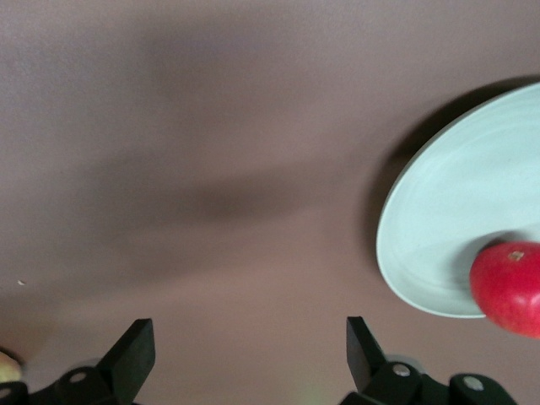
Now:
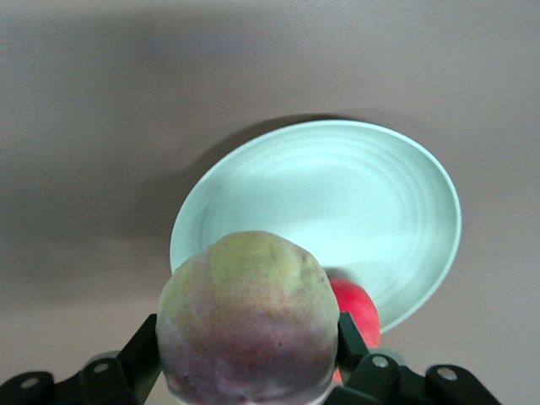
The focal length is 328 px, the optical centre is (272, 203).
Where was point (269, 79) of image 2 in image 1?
[477, 49]
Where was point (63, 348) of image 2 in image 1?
[248, 328]
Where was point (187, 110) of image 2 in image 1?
[394, 92]
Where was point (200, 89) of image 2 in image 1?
[409, 69]
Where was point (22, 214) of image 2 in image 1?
[232, 209]
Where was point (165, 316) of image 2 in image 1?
moved
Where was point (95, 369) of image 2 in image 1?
on the gripper
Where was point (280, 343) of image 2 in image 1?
out of view
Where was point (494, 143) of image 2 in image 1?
out of view
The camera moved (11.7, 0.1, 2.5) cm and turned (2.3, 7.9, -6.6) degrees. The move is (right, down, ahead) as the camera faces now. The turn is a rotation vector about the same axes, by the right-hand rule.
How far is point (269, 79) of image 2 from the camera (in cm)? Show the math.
In image 1: (477, 49)
Lens distortion: small
With the camera's turn undone = (477, 49) rotated by (-2.3, -7.9, 6.6) degrees = (430, 95)
Disparity in x = 430 − 269 = 161 px
Pixels from centre = 430 − 272 = 158 px
Depth = (focal length × move right − pixels from centre × move ahead) / disparity = (328 × 11.7 − 158 × 2.5) / 161 = (3837.6 − 395) / 161 = 3442.6 / 161 = 21.4 cm
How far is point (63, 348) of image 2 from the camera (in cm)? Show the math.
In image 1: (248, 328)
Lens distortion: small
With the camera's turn undone = (248, 328) rotated by (-2.3, -7.9, 6.6) degrees = (185, 340)
Disparity in x = 185 − 63 = 122 px
Pixels from centre = 185 − 272 = -87 px
Depth = (focal length × move right − pixels from centre × move ahead) / disparity = (328 × 11.7 − (-87) × 2.5) / 122 = (3837.6 − (-217.5)) / 122 = 4055.1 / 122 = 33.2 cm
